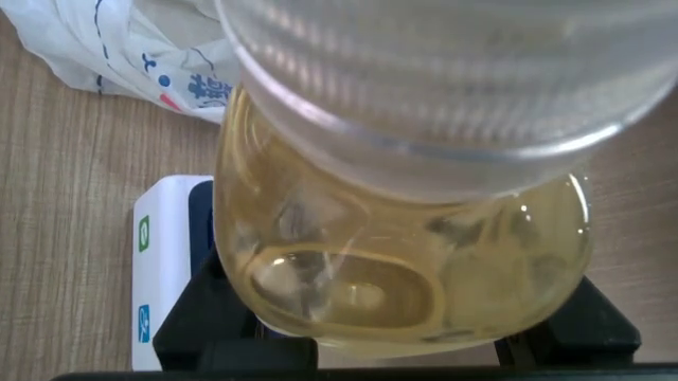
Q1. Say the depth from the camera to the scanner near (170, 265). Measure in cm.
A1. 16.1 centimeters

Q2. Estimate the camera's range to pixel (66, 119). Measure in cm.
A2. 20.1 centimeters

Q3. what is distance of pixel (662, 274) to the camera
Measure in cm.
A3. 31.6 centimeters

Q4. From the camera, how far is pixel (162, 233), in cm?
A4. 16.7 centimeters

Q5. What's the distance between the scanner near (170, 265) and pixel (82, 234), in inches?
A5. 2.7 inches

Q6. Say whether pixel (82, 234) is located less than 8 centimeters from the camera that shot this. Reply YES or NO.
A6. NO

